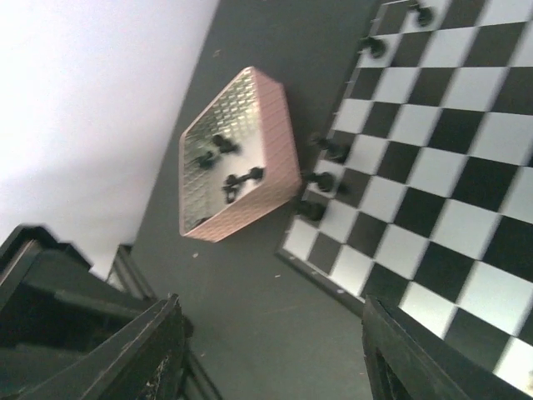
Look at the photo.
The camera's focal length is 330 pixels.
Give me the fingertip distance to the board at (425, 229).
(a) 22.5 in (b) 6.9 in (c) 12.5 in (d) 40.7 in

b

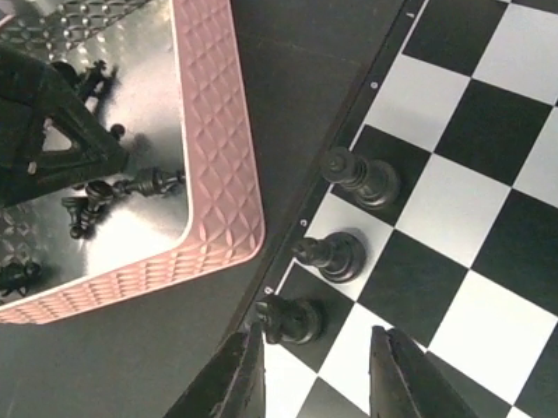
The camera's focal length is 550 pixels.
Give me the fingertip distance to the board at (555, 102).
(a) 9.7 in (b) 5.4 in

b

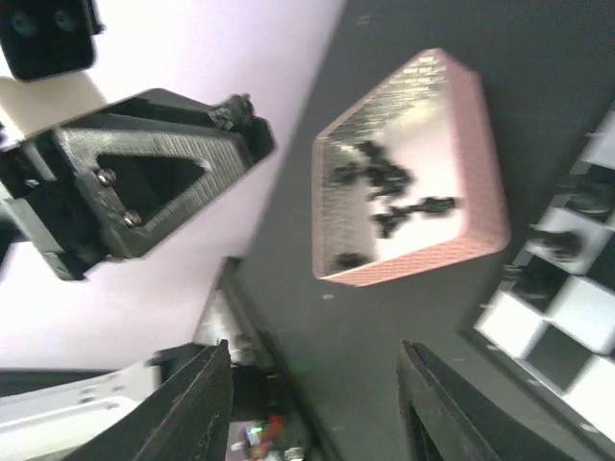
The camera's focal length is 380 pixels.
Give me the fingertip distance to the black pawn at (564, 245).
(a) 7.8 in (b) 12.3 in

a

